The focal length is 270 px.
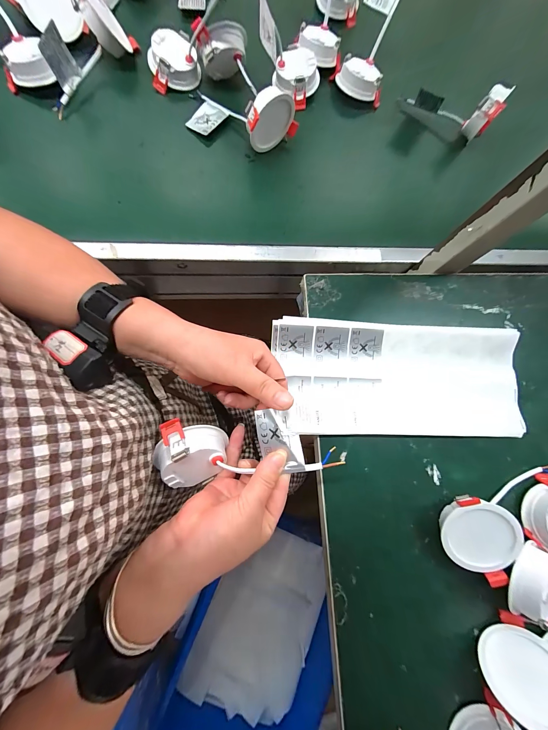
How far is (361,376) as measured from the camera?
1.040ft

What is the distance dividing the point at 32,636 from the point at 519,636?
41.4 cm

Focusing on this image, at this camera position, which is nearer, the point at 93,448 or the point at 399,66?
the point at 93,448

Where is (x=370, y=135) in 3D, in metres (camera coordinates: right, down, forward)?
(0.154, -0.368, 0.429)

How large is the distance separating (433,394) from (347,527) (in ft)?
0.595

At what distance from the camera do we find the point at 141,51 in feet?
1.333

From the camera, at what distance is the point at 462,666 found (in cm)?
27.7

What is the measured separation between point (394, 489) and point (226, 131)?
0.535 m

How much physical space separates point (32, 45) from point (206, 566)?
2.117ft

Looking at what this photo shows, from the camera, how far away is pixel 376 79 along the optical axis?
1.361 feet

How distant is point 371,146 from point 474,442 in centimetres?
47.0

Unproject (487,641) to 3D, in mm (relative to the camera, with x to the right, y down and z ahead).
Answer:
(218, 283, 274)

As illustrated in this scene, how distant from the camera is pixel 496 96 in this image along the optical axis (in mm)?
392

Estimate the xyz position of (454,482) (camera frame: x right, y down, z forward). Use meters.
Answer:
(0.207, 0.135, 0.308)

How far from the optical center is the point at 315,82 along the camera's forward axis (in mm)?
416

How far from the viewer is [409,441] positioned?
312 millimetres

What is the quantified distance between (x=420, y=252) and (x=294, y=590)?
1.046 m

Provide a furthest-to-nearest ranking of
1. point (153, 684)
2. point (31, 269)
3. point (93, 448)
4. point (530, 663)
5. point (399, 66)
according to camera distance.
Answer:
1. point (153, 684)
2. point (399, 66)
3. point (530, 663)
4. point (31, 269)
5. point (93, 448)

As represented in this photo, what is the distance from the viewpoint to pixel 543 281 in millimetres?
370

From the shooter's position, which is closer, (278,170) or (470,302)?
(470,302)

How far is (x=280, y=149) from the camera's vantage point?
1.346 feet

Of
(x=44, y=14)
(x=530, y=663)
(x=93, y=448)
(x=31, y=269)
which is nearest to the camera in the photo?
(x=93, y=448)

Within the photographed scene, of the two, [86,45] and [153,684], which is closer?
[86,45]
